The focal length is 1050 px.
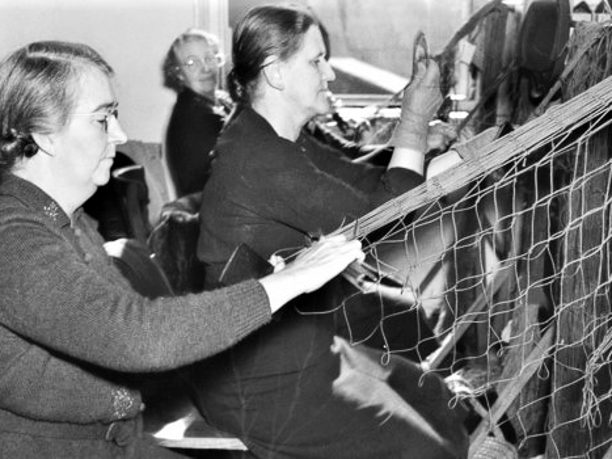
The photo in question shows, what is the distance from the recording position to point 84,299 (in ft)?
4.53

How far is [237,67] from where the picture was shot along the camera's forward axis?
7.26 ft

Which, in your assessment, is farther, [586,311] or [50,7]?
[50,7]

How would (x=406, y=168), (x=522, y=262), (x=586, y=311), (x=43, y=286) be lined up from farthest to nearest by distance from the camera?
(x=522, y=262) > (x=586, y=311) > (x=406, y=168) > (x=43, y=286)

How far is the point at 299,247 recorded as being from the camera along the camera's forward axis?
2.10 meters

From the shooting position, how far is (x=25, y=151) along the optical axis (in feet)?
5.15

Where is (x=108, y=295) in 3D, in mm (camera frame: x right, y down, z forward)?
(-263, 88, 1392)

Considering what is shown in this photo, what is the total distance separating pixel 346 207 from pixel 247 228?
0.22m

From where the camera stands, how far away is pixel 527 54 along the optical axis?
10.3ft

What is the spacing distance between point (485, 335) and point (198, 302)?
2.38 m

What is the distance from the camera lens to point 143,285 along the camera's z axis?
276 cm

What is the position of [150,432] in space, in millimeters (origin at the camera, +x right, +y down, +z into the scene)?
(-312, 405, 2097)

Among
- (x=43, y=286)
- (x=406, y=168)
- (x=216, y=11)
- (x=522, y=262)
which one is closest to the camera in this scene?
(x=43, y=286)

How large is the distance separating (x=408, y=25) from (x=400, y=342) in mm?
2448

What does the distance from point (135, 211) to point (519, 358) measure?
75.9 inches

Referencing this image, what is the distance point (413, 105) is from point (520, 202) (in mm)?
1210

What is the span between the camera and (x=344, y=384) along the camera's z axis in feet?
7.03

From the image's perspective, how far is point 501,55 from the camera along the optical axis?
3.55 metres

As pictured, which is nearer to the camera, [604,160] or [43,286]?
[43,286]

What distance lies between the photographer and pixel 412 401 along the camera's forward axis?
2225 mm

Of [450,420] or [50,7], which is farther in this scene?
[50,7]

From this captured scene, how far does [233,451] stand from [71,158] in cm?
103

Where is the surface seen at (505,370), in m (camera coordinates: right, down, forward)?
(0.55, 0.39, 2.88)
